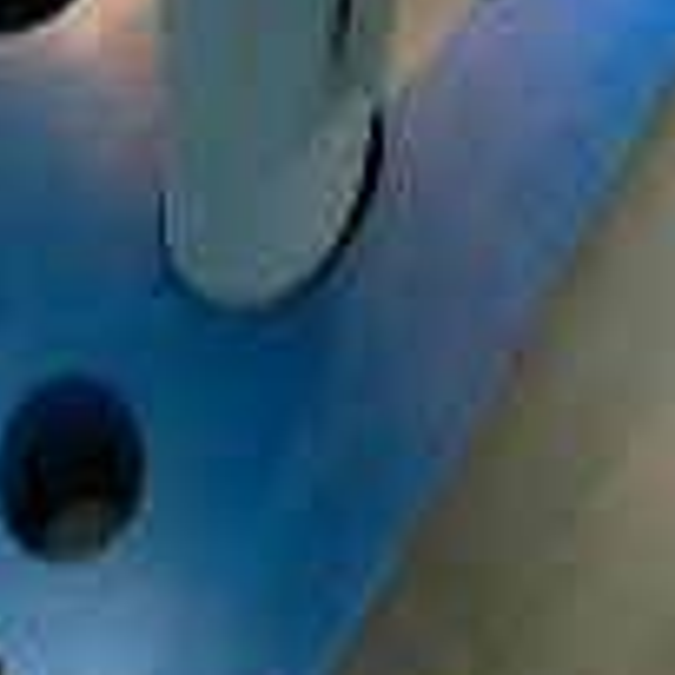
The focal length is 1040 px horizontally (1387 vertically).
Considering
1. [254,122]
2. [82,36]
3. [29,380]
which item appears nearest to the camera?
[254,122]

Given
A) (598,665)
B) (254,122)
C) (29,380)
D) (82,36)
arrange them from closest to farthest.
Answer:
1. (254,122)
2. (29,380)
3. (82,36)
4. (598,665)

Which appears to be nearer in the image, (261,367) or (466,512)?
(261,367)

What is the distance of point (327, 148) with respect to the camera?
0.477 feet

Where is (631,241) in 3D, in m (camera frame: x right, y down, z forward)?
(0.066, -0.017, 0.240)

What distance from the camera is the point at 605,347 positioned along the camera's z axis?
0.23 m

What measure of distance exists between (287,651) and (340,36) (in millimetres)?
66

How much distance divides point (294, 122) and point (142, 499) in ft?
0.16

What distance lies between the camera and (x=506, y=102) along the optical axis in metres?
0.19

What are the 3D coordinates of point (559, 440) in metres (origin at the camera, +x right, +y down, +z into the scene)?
(0.045, 0.015, 0.223)

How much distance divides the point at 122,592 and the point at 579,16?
11.5 centimetres

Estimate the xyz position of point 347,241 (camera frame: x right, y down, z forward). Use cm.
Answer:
(0.1, -1.2, 17.5)

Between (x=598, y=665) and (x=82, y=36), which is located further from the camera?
(x=598, y=665)

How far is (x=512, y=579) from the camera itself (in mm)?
212

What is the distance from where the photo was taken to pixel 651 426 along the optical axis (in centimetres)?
22.7

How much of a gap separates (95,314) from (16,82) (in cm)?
3.7

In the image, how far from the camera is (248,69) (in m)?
0.13

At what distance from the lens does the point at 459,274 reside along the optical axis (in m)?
0.17

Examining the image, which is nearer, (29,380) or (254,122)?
(254,122)

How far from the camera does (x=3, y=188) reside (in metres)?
0.17

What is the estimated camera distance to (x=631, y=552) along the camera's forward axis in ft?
0.71

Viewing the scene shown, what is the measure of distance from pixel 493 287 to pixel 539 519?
0.06 meters
